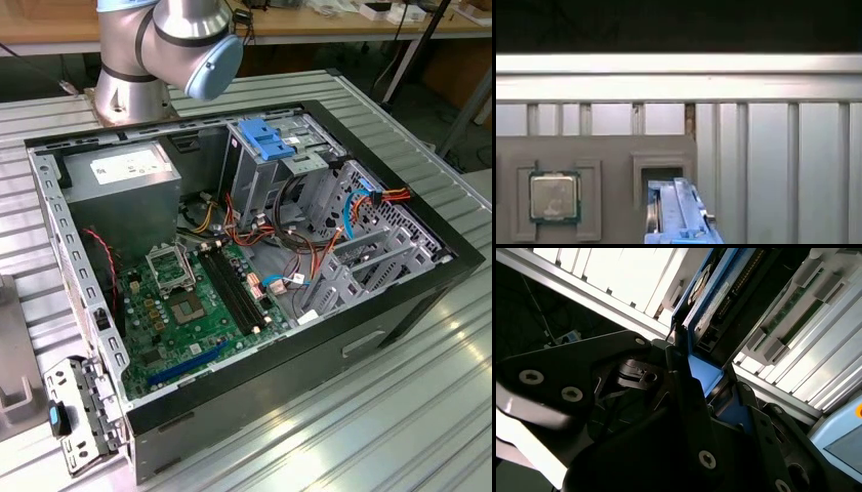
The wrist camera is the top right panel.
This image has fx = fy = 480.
To grasp the processor chip located at [553, 198], the gripper must open about 1.4 inches.
The real-world distance between the processor chip located at [553, 198] and the open slot holder located at [660, 171] is approximately 3.1 inches.
